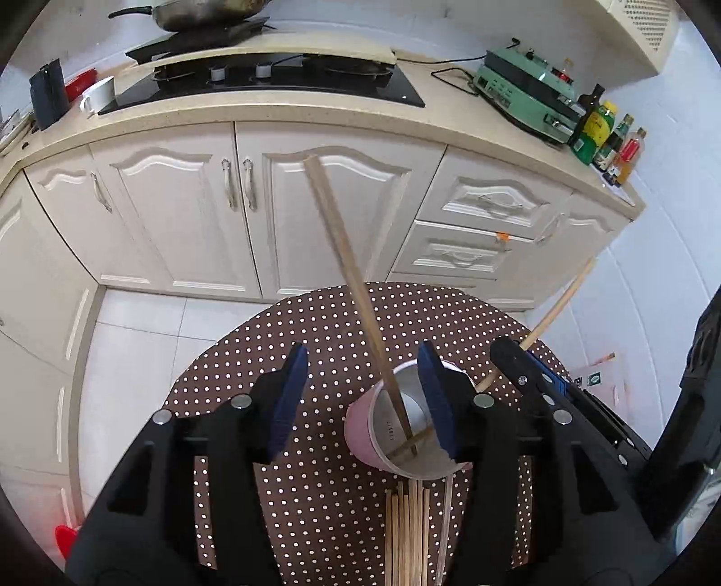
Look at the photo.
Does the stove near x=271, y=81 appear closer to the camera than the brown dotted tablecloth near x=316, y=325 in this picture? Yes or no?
No
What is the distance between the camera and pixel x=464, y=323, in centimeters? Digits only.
31.6
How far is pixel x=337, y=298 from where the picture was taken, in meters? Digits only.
0.304
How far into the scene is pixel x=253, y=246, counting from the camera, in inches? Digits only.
27.1
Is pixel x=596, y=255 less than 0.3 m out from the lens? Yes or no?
No
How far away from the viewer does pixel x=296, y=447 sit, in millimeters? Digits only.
218
